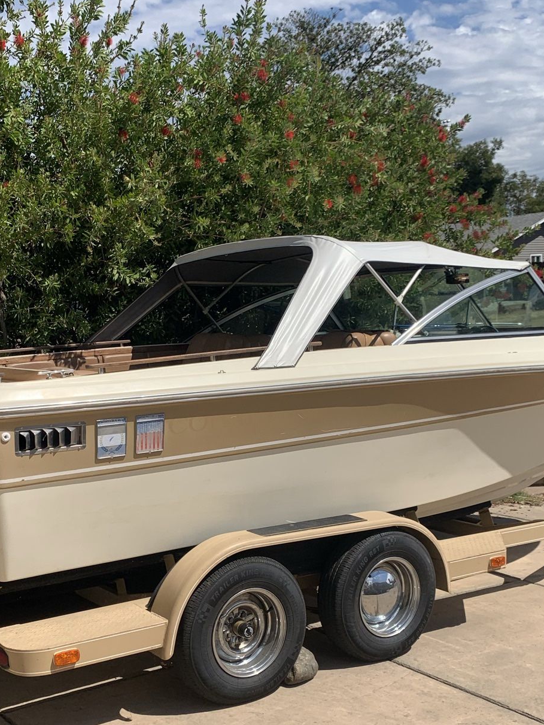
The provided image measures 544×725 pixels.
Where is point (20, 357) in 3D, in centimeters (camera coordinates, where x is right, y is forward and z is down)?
(-146, 576, -3)

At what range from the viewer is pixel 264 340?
237 inches

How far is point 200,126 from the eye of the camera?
7.24 meters

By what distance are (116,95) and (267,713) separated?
4.24 m

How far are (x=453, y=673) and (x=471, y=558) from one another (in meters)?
0.70

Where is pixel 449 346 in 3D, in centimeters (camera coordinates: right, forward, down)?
(98, 557, -8)

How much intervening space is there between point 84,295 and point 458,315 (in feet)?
9.00

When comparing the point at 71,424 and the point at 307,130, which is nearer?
the point at 71,424

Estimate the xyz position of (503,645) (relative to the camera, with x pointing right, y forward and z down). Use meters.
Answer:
(1.28, 5.44, 1.56)

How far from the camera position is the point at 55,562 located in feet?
13.8

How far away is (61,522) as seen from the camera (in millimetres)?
4163

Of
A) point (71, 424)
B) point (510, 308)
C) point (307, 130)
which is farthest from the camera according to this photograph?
point (307, 130)

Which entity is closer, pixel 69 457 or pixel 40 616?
pixel 69 457

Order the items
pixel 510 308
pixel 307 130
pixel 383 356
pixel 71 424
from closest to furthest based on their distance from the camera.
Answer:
pixel 71 424 → pixel 383 356 → pixel 510 308 → pixel 307 130

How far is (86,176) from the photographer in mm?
6639

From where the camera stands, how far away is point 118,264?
6.75m

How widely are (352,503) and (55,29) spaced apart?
3.92 m

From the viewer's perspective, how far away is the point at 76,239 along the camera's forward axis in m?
6.92

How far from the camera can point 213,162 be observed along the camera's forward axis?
23.9 ft

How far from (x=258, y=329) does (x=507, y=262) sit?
5.08 ft

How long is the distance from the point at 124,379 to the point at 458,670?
7.64 feet

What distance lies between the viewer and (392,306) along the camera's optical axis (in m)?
5.78
